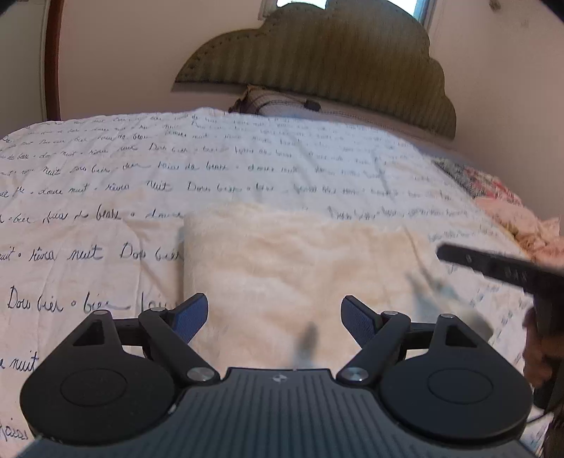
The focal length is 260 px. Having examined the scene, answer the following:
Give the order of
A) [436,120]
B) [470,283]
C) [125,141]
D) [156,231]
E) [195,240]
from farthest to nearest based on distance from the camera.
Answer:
[436,120] → [125,141] → [470,283] → [156,231] → [195,240]

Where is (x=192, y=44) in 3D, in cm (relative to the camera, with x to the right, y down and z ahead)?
(-44.1, -96.6, 99.0)

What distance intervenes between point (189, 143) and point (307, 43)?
112.5cm

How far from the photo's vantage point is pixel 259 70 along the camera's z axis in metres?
1.158

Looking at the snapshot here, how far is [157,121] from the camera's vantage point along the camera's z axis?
51.3 centimetres

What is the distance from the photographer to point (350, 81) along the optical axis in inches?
51.62

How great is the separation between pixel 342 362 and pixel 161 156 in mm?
395

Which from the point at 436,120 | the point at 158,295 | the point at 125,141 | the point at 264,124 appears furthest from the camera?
the point at 436,120

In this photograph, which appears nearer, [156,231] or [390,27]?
[156,231]

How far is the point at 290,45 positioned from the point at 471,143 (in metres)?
1.654

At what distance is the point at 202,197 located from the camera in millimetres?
330

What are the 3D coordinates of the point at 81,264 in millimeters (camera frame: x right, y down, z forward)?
(-199, 26, 206)

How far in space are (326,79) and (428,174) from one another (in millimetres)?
999

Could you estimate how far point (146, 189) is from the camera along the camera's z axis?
1.037ft

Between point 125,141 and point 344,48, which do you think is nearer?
point 125,141

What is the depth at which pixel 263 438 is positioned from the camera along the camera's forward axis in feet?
0.137

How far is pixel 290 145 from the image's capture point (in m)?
0.525

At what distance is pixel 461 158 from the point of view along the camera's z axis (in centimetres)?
121.4

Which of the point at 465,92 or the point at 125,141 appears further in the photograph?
the point at 465,92

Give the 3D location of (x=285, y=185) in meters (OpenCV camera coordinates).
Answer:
(0.006, -0.079, 0.392)

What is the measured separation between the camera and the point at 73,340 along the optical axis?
2.50 inches

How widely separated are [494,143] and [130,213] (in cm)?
226.9

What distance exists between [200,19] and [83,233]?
4.195 ft
